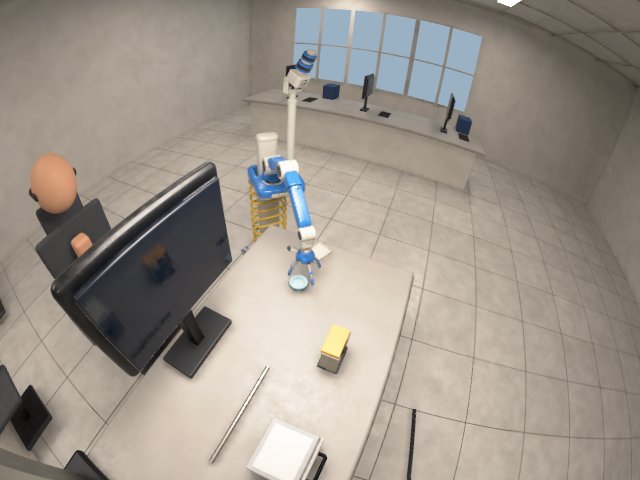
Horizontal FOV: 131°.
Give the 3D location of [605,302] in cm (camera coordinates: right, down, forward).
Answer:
(414.8, 90.8, 247.1)

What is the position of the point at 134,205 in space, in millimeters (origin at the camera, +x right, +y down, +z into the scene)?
(-2546, -473, 3242)

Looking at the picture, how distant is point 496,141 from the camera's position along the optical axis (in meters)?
5.117

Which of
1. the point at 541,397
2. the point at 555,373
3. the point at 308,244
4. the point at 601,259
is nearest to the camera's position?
the point at 308,244

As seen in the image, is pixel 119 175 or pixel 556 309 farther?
pixel 119 175

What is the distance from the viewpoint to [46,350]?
1555 millimetres

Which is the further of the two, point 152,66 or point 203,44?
point 203,44

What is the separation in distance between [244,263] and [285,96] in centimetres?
433.5

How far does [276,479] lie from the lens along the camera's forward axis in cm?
65.9

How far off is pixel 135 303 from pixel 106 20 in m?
4.825

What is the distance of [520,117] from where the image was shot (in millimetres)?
4543

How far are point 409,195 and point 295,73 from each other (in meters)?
2.906

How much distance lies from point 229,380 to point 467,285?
8.239 feet

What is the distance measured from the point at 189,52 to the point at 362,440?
6402mm

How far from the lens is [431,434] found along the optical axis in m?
1.543

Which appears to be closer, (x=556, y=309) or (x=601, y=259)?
(x=556, y=309)

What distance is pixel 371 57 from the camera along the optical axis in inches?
201.34

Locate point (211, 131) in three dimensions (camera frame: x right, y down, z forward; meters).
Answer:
(-2.302, -2.302, 5.333)

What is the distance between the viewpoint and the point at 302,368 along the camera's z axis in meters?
1.158

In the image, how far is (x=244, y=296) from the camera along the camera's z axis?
1.428m

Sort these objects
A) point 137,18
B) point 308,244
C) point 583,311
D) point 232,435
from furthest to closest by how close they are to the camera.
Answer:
point 137,18 → point 583,311 → point 308,244 → point 232,435

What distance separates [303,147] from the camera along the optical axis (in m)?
4.851

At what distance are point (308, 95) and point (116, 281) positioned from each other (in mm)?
5314
